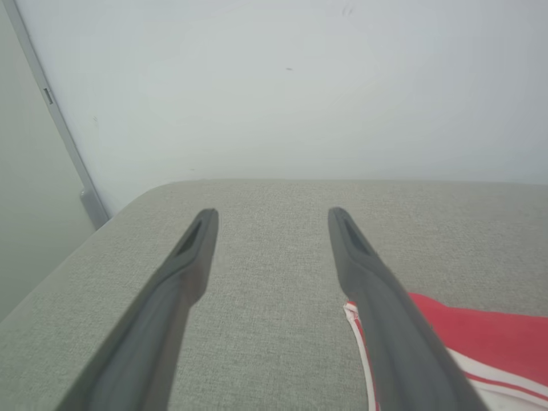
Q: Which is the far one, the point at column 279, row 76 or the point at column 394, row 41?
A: The point at column 279, row 76, it's more distant.
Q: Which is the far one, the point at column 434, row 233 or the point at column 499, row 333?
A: The point at column 434, row 233, it's more distant.
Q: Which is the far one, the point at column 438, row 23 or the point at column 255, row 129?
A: The point at column 255, row 129, it's more distant.
